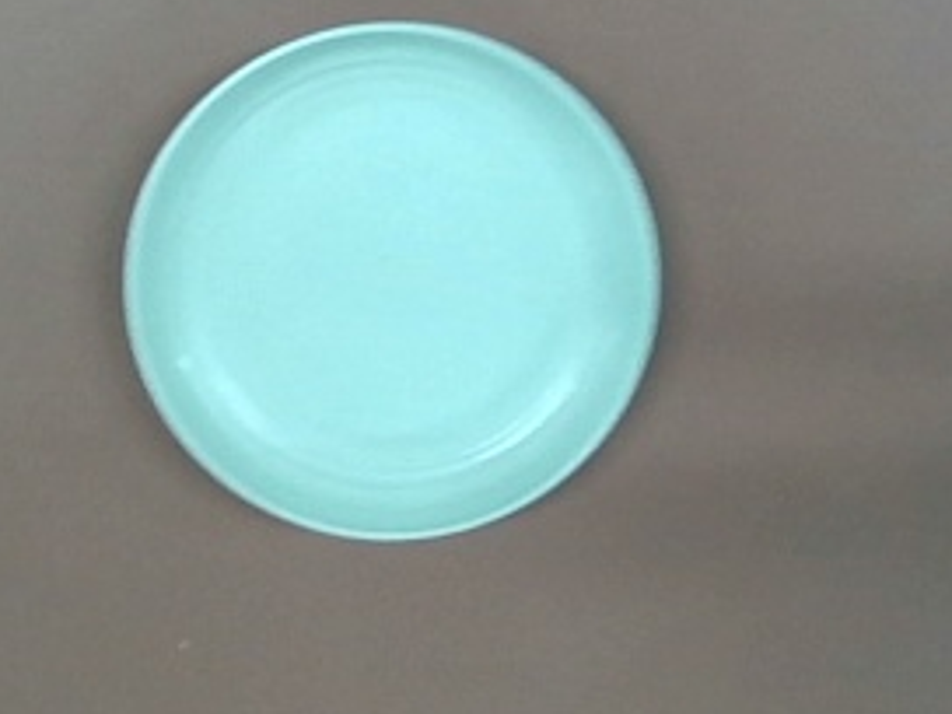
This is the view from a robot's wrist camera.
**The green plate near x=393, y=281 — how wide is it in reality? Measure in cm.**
20.1 cm

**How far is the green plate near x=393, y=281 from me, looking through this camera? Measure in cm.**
53.0 cm

